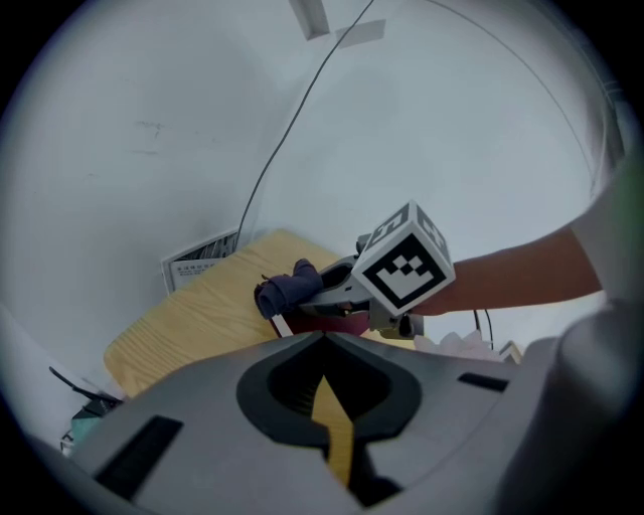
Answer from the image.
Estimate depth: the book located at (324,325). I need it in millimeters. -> 222 millimeters.
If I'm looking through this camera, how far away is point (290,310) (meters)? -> 0.201 meters.
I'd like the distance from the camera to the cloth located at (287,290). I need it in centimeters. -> 17.7 centimeters.
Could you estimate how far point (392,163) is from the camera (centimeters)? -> 45.4 centimeters.
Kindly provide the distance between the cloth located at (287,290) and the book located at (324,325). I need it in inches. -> 3.6 inches.
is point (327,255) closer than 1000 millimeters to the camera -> Yes.
